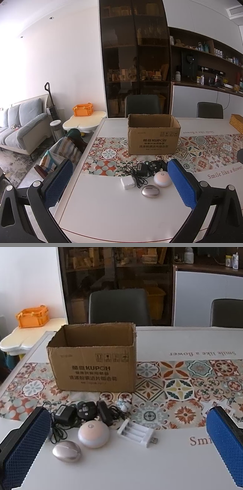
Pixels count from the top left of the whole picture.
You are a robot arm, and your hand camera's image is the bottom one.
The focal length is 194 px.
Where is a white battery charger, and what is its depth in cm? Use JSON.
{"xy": [137, 433], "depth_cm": 41.6}
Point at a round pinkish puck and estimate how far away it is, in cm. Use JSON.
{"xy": [93, 434], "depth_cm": 39.0}
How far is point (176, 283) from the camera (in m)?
1.24
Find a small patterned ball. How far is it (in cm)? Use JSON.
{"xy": [124, 404], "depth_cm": 46.3}
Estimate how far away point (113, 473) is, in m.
0.34
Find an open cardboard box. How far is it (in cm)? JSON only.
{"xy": [93, 364], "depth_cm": 48.6}
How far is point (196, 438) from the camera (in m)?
0.40
